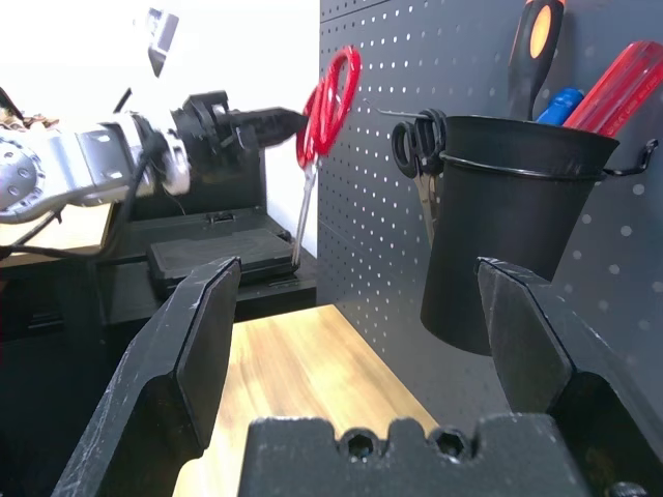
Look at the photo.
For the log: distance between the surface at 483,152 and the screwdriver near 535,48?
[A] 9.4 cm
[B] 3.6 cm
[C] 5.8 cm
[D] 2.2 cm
[A]
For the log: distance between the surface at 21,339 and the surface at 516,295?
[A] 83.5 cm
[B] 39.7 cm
[A]
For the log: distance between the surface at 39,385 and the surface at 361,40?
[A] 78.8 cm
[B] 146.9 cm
[A]
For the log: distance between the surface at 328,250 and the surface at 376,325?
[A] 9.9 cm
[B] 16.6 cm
[B]
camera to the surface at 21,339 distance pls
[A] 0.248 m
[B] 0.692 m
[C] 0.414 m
[B]
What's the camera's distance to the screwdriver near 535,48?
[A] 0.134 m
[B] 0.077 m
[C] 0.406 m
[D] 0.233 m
[D]
